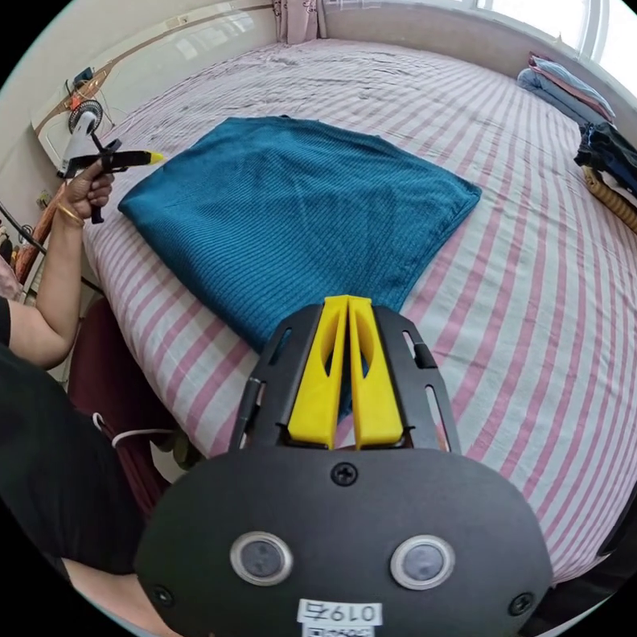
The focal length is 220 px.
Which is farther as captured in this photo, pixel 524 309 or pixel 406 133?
pixel 406 133

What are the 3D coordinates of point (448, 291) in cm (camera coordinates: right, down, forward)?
(13.5, -2.7, 20.9)

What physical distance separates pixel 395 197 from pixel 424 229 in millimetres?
67

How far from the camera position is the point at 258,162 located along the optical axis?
308mm

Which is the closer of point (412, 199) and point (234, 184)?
point (412, 199)

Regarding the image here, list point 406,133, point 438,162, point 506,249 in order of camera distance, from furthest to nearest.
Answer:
point 406,133 → point 438,162 → point 506,249

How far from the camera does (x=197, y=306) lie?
24.2 centimetres

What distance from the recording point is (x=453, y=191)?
23.5cm

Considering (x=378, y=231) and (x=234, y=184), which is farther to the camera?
(x=234, y=184)

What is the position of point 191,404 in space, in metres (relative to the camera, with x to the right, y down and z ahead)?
(-0.132, 0.089, 0.207)

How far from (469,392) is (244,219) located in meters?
0.324

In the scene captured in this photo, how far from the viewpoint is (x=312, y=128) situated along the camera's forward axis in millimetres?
328

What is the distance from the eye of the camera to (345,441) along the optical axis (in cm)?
17.0

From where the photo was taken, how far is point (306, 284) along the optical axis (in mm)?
225

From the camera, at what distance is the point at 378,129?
1.100ft

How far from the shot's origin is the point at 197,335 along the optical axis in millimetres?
229

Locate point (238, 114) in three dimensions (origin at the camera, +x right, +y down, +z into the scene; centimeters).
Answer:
(-26.1, -59.0, 48.1)

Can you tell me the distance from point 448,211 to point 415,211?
1.75 inches

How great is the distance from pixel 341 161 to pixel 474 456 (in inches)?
16.07

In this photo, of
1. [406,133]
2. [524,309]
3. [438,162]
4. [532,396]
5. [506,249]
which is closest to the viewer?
[532,396]

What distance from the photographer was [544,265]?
0.191 meters

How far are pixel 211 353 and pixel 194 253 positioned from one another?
10.7 cm

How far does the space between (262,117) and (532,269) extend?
1.944ft
